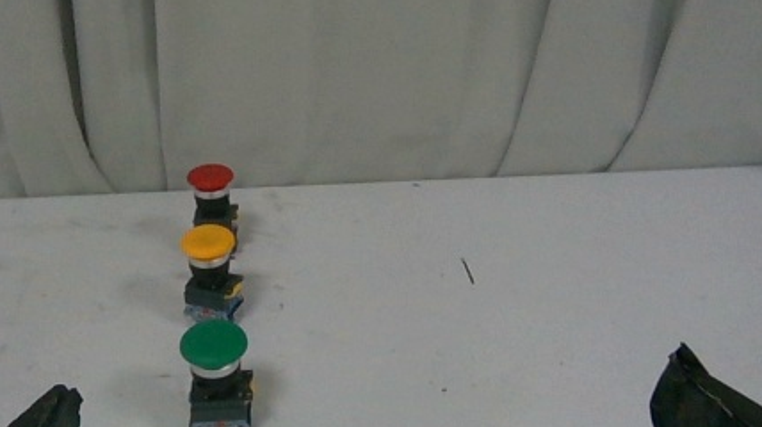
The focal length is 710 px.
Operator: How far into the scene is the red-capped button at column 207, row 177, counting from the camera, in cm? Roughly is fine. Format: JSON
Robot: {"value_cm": 58}
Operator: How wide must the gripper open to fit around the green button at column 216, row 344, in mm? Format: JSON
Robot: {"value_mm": 37}
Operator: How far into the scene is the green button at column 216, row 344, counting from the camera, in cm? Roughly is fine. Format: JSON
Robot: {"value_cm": 40}
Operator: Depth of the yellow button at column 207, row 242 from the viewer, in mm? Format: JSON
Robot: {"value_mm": 491}
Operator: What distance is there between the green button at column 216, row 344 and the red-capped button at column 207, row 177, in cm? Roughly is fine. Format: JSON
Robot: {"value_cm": 21}
